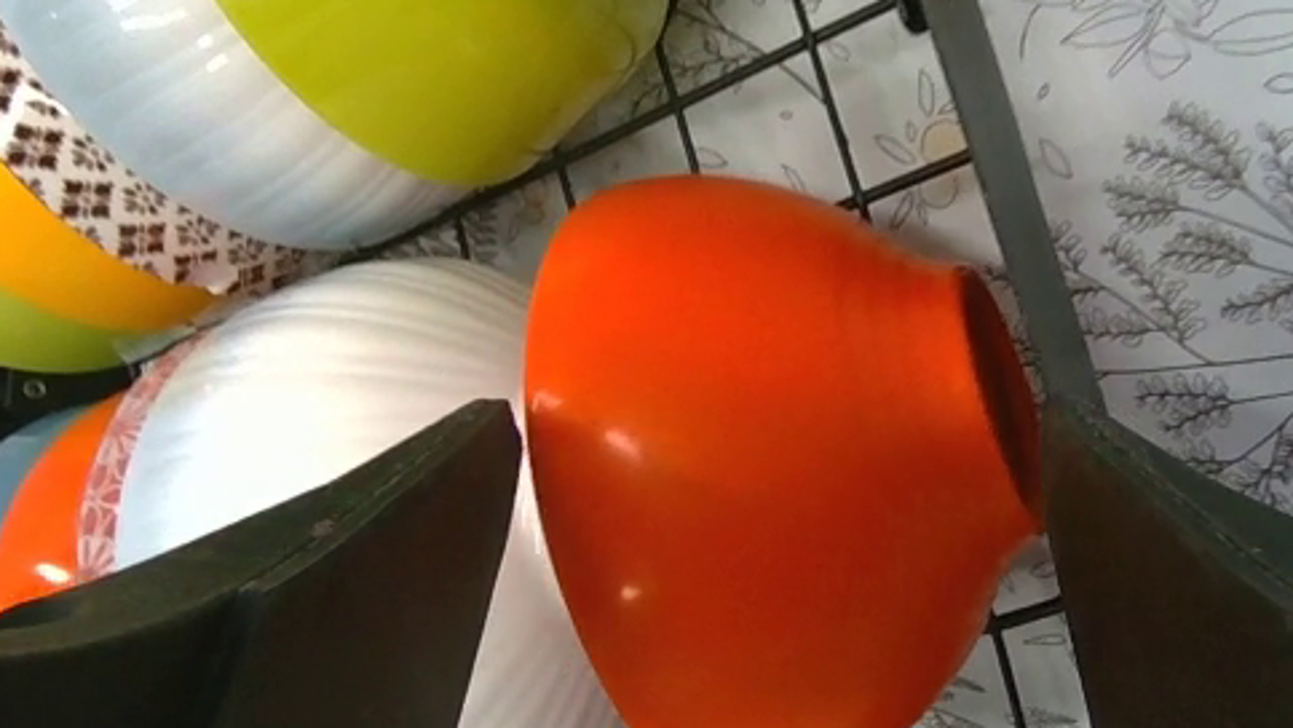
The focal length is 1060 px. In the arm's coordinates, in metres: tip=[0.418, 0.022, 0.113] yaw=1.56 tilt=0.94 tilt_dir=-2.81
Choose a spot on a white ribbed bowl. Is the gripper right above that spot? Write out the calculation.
White ribbed bowl: at (103, 1)
Going straight down, the gripper lands at: (775, 422)
Offset right in the picture ≈ -0.113 m
Offset up in the picture ≈ 0.068 m
Picture right, in the arm's axes = (cos(yaw), sin(yaw)) = (cos(1.56), sin(1.56)) = (0.011, 1.000)
Picture up, in the arm's axes = (-sin(yaw), cos(yaw)) = (-1.000, 0.011)
Move = offset right * picture right + offset up * picture up = -0.113 * (0.011, 1.000) + 0.068 * (-1.000, 0.011) = (-0.069, -0.112) m
New position = tip + move = (0.418, 0.022) + (-0.069, -0.112) = (0.349, -0.090) m
Length of the move = sqrt((-0.069)^2 + (-0.112)^2) = 0.132 m
Lined up (within 0.02 m)? 0.132 >= 0.02, so no
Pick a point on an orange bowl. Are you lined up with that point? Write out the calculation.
Orange bowl: at (30, 563)
Going straight down, the gripper lands at: (775, 422)
Offset right in the picture ≈ -0.158 m
Offset up in the picture ≈ -0.036 m
Picture right, in the arm's axes = (cos(yaw), sin(yaw)) = (cos(1.56), sin(1.56)) = (0.011, 1.000)
Picture up, in the arm's axes = (-sin(yaw), cos(yaw)) = (-1.000, 0.011)
Move = offset right * picture right + offset up * picture up = -0.158 * (0.011, 1.000) + (-0.036) * (-1.000, 0.011) = (0.034, -0.158) m
New position = tip + move = (0.418, 0.022) + (0.034, -0.158) = (0.452, -0.136) m
Length of the move = sqrt(0.034^2 + (-0.158)^2) = 0.162 m
Lined up (within 0.02 m)? 0.162 >= 0.02, so no
